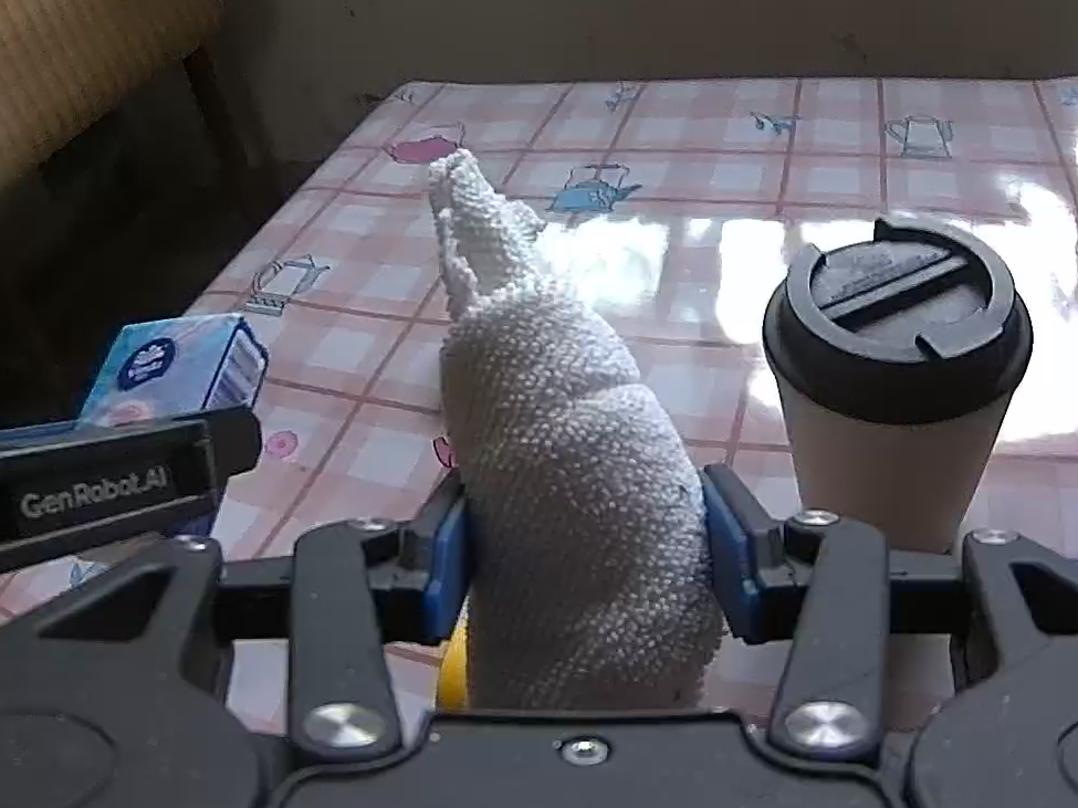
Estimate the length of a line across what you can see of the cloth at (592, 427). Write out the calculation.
Actual size ≈ 3.4 cm
Opposite edges: (451, 440), (669, 420)
Size in pixels = √((669 − 451)² + (440 − 420)²) = 219 px
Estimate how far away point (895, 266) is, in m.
0.248
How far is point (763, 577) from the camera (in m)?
0.092
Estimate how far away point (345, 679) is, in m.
0.062
